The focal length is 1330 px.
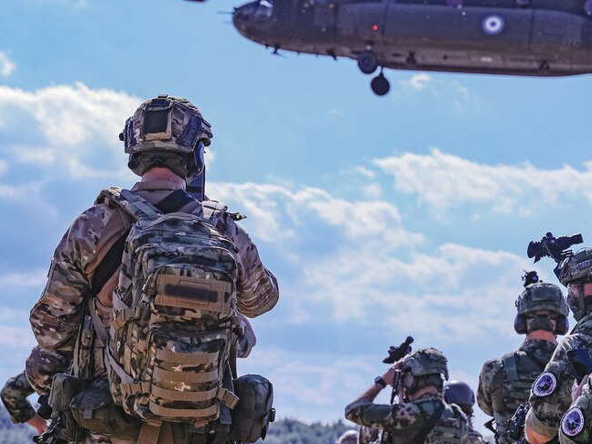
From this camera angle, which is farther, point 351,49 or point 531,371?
point 351,49

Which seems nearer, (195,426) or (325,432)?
(195,426)

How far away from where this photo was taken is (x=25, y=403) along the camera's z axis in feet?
25.0

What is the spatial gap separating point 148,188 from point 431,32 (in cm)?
2543

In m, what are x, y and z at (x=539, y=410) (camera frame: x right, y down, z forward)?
(1.32, 1.02, 7.31)

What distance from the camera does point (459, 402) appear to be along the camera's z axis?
38.4 feet

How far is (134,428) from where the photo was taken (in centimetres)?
539

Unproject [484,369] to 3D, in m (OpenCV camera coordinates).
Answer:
(1.37, 1.07, 9.76)

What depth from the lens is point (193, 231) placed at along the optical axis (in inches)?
213

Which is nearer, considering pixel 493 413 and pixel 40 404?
pixel 40 404

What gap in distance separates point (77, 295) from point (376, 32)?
85.6 ft

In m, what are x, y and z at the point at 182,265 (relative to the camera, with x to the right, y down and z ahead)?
(-0.44, 0.17, 5.17)

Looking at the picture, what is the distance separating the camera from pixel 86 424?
17.7ft

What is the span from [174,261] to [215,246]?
0.72 ft

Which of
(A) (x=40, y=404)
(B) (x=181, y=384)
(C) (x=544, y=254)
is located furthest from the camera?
(C) (x=544, y=254)

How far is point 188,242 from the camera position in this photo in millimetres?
5310

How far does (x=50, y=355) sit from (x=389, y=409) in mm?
4220

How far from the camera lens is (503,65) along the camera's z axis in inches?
1250

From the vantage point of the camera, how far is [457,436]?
9.78 metres

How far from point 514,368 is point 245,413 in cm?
442

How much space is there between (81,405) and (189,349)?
577 mm

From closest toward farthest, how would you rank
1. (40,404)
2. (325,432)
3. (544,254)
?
(40,404) < (544,254) < (325,432)

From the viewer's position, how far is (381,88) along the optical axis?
32.4 m
